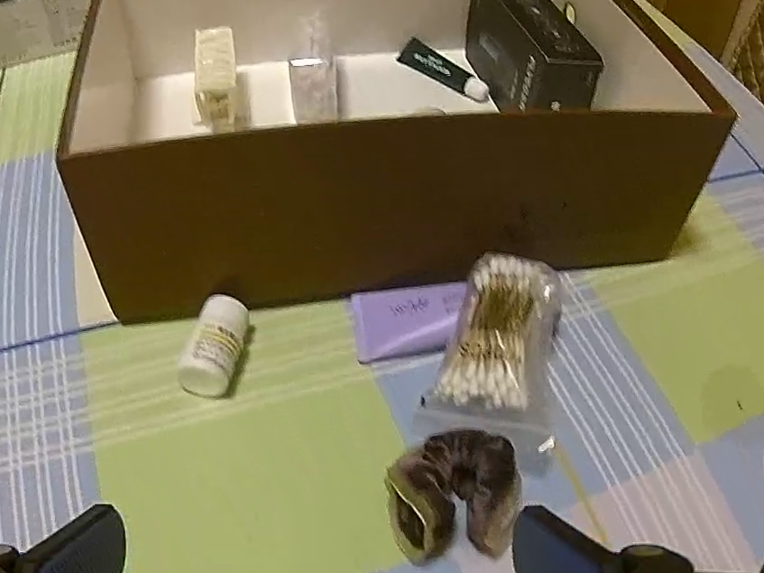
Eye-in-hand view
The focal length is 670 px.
If the white pill bottle at column 216, row 345 gets towed away from the middle of the image, which side goes first, left or right?
left

Which way should the camera pan to bring the cream clip at column 217, row 76 to the middle of the frame: right or left?
left

If this shot were displayed mirrored, like a selfie preview, is the dark scrunchie at column 455, row 489 on the right or left of the cream clip at column 217, row 76?
left

